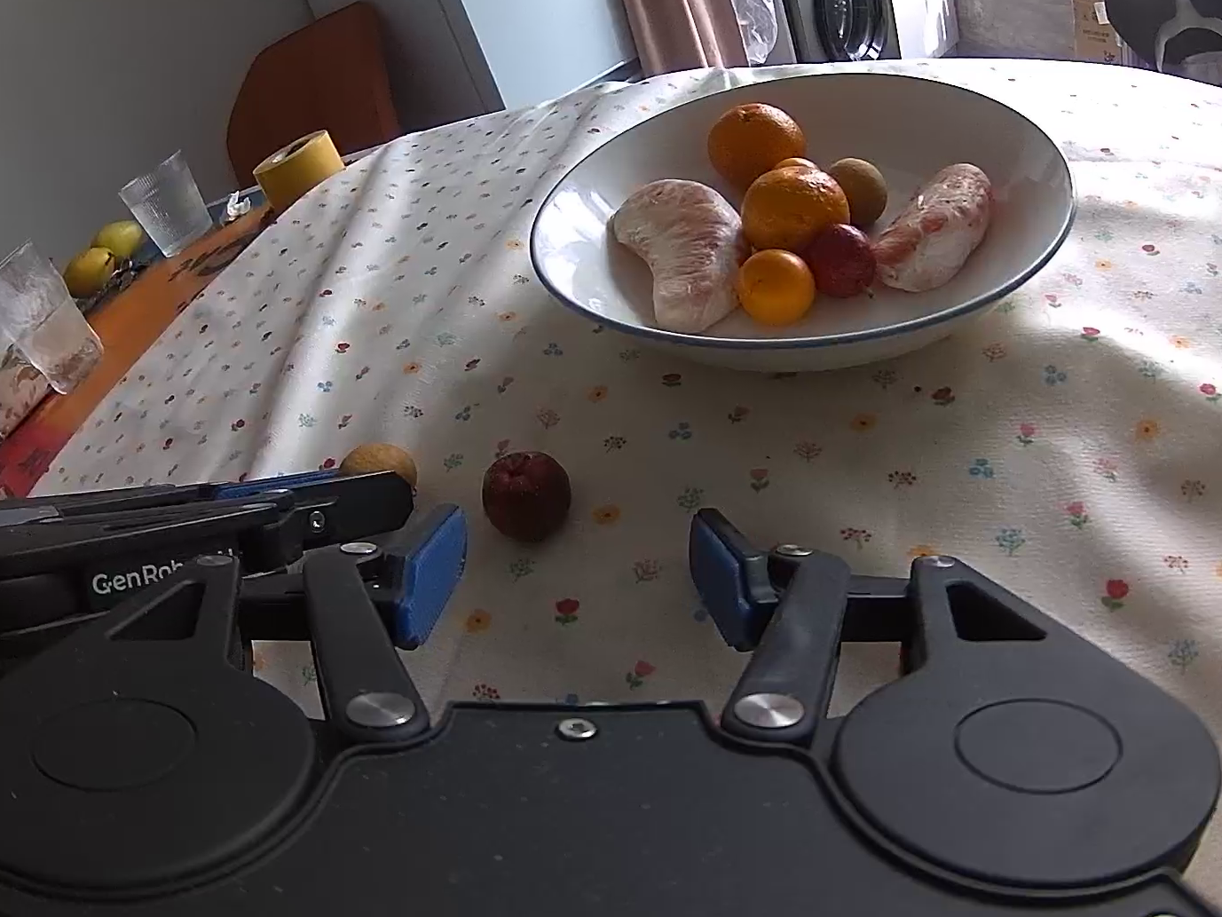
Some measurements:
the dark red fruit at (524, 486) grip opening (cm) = 2.5
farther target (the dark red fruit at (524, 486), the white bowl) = white bowl
